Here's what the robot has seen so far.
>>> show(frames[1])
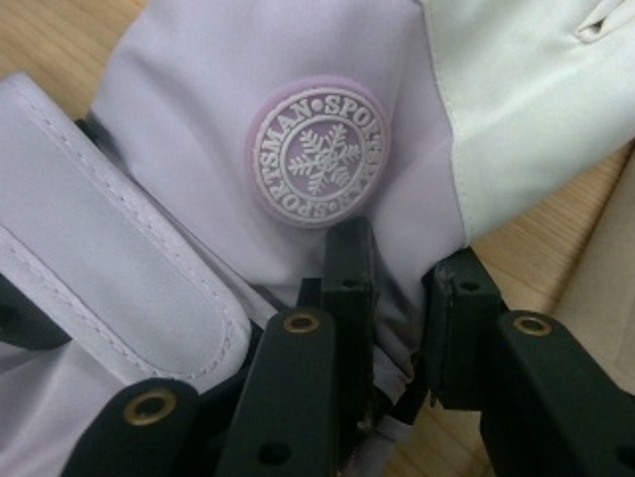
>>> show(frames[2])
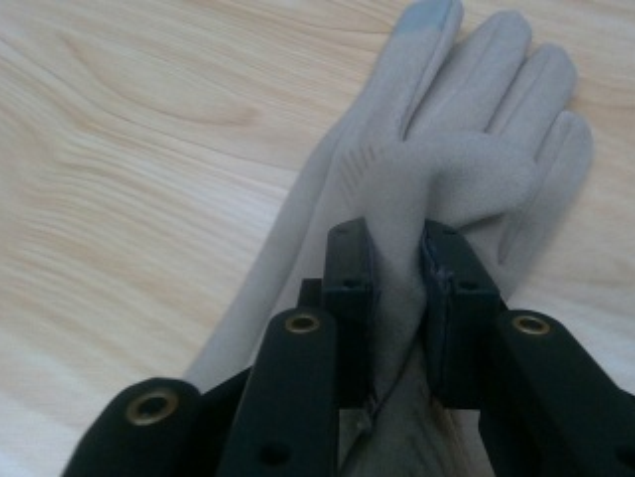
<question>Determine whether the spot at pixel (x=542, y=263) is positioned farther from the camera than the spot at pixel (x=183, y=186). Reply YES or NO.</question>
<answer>NO</answer>
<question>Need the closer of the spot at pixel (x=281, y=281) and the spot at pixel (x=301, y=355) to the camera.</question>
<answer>The spot at pixel (x=301, y=355) is closer.</answer>
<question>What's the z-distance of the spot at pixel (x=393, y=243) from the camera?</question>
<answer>0.090 metres from the camera.</answer>
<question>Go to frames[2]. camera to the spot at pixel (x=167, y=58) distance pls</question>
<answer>The depth is 0.171 metres.</answer>
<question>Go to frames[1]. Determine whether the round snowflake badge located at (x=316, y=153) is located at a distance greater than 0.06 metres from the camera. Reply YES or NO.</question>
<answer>YES</answer>
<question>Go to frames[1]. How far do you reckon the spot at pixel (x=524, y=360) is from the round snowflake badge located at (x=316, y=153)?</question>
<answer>That's roughly 0.050 metres.</answer>
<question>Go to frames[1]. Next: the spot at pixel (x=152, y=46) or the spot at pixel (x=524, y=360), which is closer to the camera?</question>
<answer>Should be the spot at pixel (x=524, y=360).</answer>
